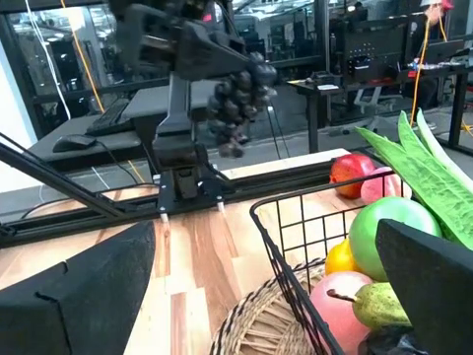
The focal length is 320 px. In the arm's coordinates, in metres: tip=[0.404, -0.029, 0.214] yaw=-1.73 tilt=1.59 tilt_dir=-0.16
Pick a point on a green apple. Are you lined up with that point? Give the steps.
Green apple: pixel (368, 240)
Spot straight below the gripper: below the picture
Gap right in the picture ≈ 0.087 m
Gap up in the picture ≈ 0.143 m
Picture right, in the arm's axes = (cos(yaw), sin(yaw)) = (cos(-1.73), sin(-1.73)) = (-0.159, -0.987)
Picture up, in the arm's axes = (-sin(yaw), cos(yaw)) = (0.987, -0.159)
Move = gap right · picture right + gap up · picture up = 0.087 · (-0.159, -0.987) + 0.143 · (0.987, -0.159) = (0.127, -0.109) m
Target = tip + move = (0.404, -0.029) + (0.127, -0.109) = (0.531, -0.138) m
Length of the move = √(0.127² + (-0.109)²) = 0.167 m
Lined up (within 0.02 m)? 0.167 ≥ 0.02, so no
